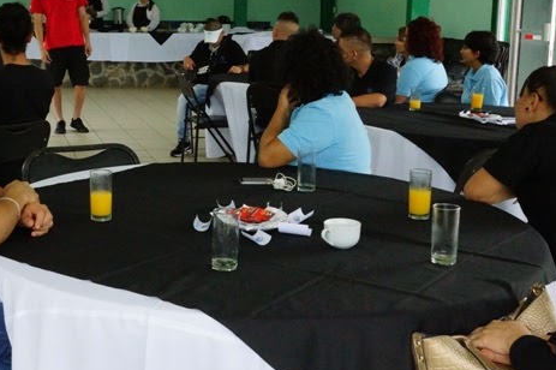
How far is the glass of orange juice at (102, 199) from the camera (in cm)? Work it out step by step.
Edges: (100, 169), (101, 222)
Physical span ≈ 15.3 cm
Span in the image = √((101 - 100)² + (222 - 169)²) = 53 px
Focal length ≈ 790 px
Depth = focal length · physical span / span in the image = 790 · 15.3 / 53 = 228.1 cm
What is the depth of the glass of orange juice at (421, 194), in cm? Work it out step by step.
Edges: (420, 168), (419, 219)
Physical span ≈ 15.2 cm
Span in the image = √((420 - 419)² + (219 - 168)²) = 51 px
Depth = focal length · physical span / span in the image = 790 · 15.2 / 51 = 235.5 cm
